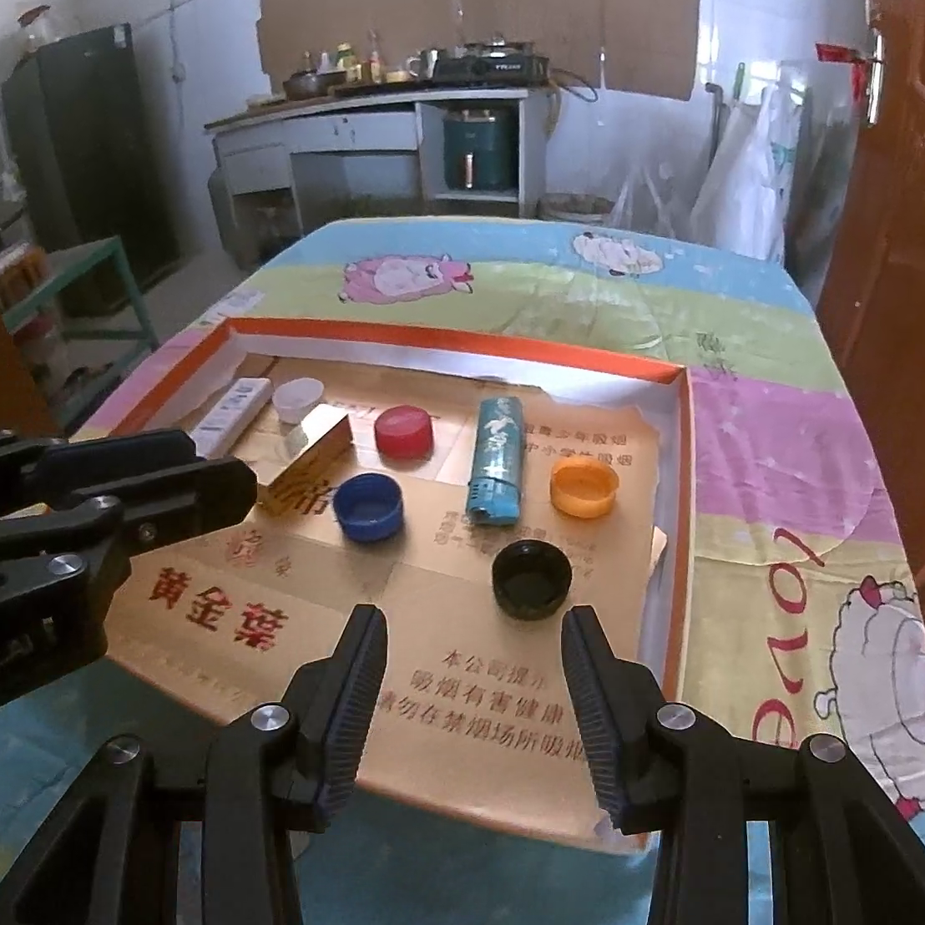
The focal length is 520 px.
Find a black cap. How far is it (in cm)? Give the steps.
Position in the image: (532, 579)
Edges: (532, 539), (532, 621)
Span in the image = 621 - 539 = 82 px
True span: about 3.2 cm
Depth = focal length * true span / span in the image = 520 * 3.2 / 82 = 20.3 cm
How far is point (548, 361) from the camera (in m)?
0.275
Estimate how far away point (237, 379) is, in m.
0.318
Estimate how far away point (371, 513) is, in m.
0.220
